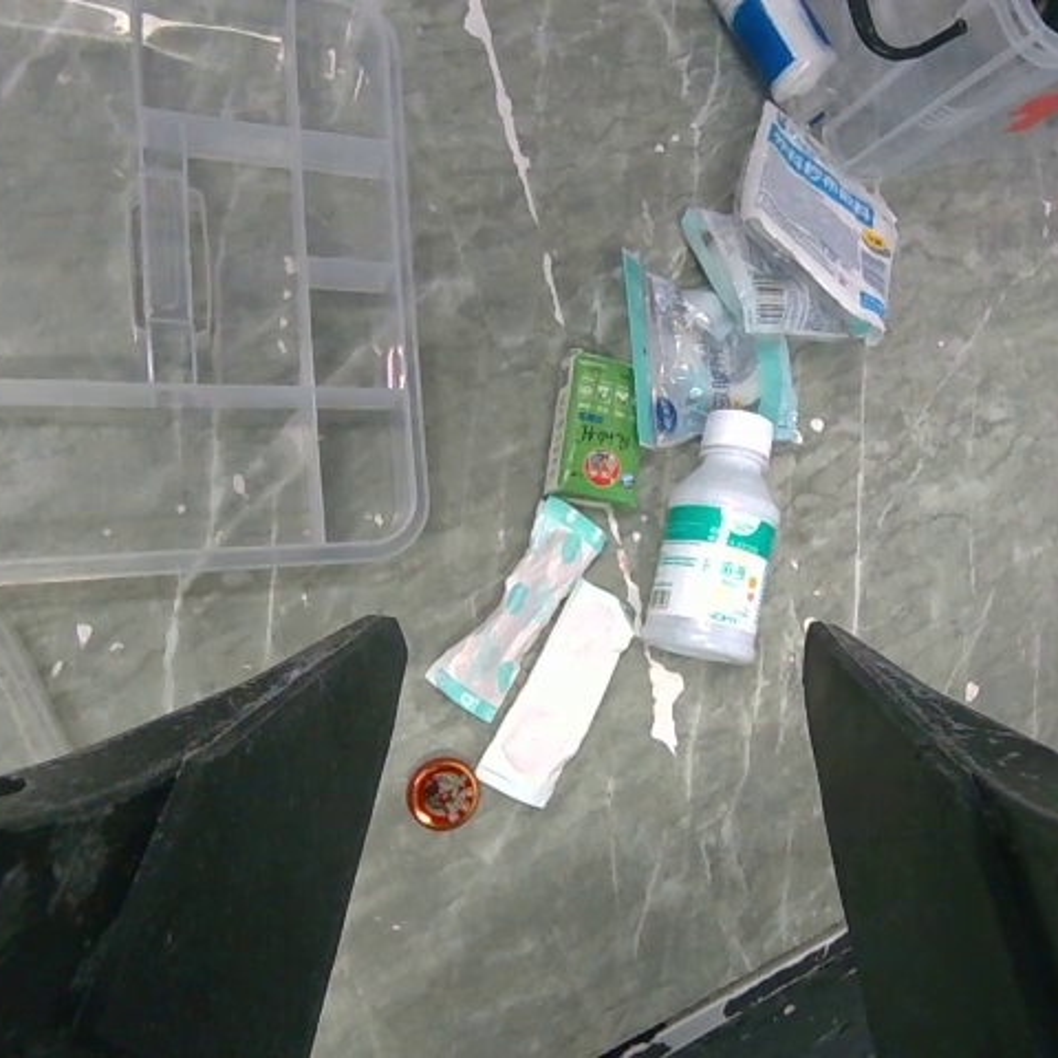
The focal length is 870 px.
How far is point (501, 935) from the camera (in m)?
0.33
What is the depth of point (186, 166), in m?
0.30
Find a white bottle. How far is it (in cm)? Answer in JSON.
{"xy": [721, 519], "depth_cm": 33.4}
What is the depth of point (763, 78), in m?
0.41
